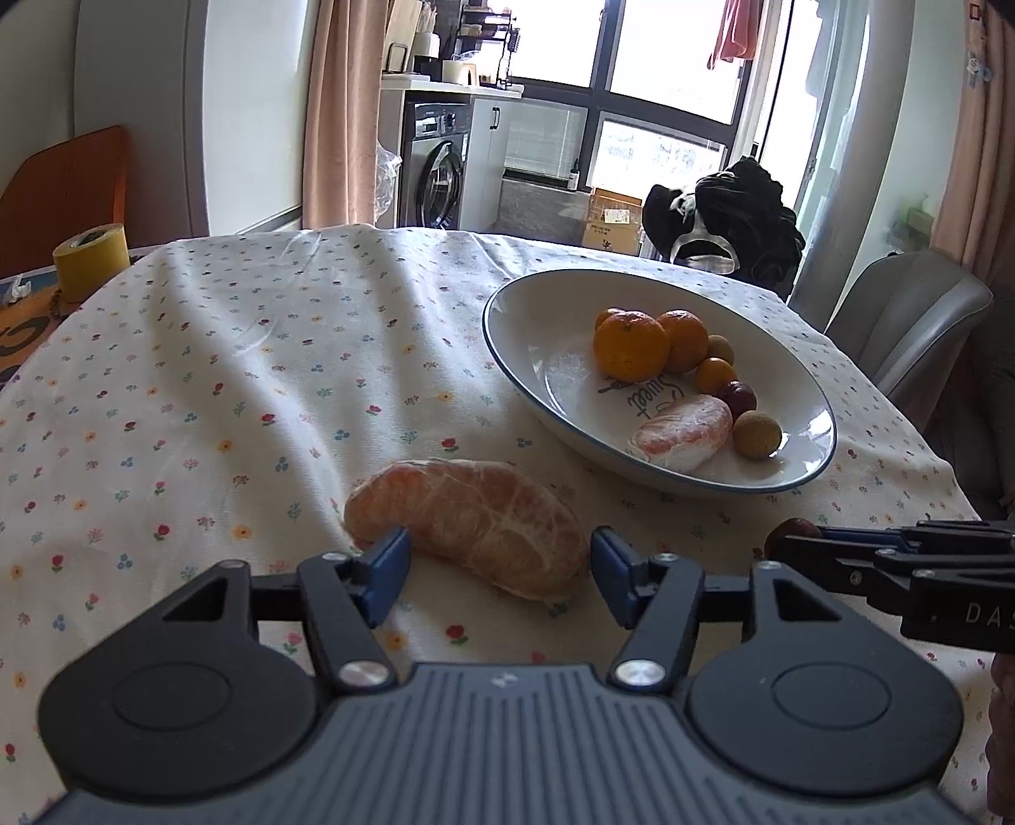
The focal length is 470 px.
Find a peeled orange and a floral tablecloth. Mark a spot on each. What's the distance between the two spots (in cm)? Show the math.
Peeled orange: at (467, 527), depth ≈ 15.9 cm
Floral tablecloth: at (222, 394), depth ≈ 20.7 cm
Gap across the image ≈ 13.8 cm
Depth gap = 20.7 − 15.9 = 4.8 cm
Straight-line distance = √(gap across the image² + depth gap²) = √(13.8² + 4.8²) = 14.6 cm
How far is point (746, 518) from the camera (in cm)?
20.5
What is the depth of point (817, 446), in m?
0.205
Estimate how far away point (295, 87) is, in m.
0.799
